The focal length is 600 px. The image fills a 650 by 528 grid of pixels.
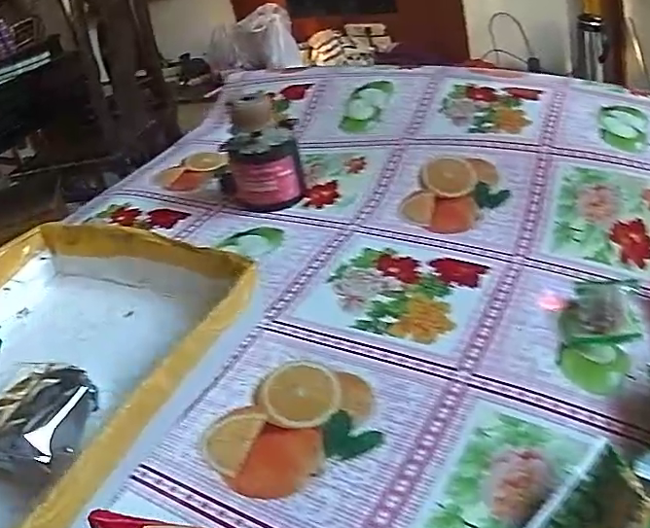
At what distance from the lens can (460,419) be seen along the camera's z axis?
269 mm

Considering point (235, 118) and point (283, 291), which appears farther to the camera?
point (235, 118)

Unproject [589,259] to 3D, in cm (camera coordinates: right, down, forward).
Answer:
(17.4, -1.3, 36.9)

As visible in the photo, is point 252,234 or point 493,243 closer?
point 493,243

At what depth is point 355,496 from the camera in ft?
0.777

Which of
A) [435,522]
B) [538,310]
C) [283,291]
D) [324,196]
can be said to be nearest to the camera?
[435,522]

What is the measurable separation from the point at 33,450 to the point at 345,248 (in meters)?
0.242

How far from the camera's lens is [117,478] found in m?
0.250

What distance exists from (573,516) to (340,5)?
252.0 cm

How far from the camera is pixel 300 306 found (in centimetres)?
35.8

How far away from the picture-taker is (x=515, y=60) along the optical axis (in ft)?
7.263

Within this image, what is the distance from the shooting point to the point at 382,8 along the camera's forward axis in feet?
7.721

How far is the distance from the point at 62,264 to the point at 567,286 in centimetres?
34.1

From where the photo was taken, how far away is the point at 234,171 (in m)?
0.468

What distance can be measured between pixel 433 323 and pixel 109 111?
1411 millimetres

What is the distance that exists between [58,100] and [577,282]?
1.790 meters

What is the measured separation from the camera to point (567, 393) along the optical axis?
275mm

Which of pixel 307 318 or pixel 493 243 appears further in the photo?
pixel 493 243

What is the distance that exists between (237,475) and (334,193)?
11.06 inches

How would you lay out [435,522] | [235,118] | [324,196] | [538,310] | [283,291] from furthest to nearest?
[324,196] → [235,118] → [283,291] → [538,310] → [435,522]

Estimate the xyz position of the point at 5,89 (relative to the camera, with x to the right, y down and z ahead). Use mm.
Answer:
(-908, -580, 1599)

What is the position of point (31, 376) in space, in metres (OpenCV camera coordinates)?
(-0.160, 0.059, 0.297)

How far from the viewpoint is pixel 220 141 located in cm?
61.7
